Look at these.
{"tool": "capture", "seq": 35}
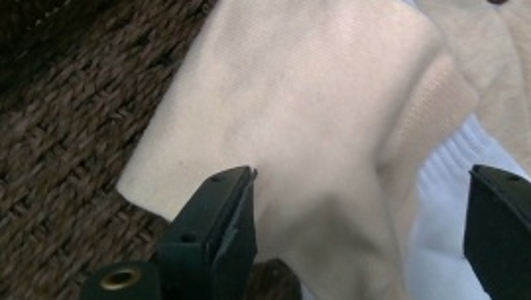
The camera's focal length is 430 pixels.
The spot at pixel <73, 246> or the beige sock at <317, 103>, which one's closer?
The beige sock at <317, 103>
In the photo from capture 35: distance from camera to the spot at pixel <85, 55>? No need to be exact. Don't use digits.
Seventeen centimetres
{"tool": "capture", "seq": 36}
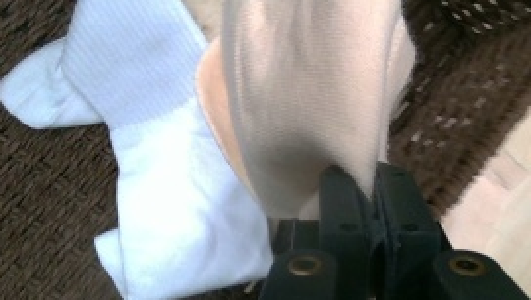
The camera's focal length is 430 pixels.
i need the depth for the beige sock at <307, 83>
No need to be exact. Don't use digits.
Twelve centimetres
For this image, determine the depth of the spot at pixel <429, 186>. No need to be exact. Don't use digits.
Nineteen centimetres
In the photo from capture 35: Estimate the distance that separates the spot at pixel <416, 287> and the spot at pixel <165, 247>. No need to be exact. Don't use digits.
Ten centimetres
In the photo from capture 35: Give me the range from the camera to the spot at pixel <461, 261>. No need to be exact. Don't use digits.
Fourteen centimetres
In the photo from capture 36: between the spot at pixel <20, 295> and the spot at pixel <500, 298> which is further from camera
The spot at pixel <20, 295>
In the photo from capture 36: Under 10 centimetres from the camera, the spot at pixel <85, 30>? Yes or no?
No
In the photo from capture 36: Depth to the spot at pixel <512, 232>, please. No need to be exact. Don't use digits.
Thirty centimetres
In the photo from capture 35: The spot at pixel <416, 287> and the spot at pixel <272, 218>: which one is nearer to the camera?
The spot at pixel <272, 218>
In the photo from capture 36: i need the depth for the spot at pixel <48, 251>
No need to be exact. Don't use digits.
Twenty-four centimetres
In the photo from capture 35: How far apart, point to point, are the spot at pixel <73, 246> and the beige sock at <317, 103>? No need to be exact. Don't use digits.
Eleven centimetres
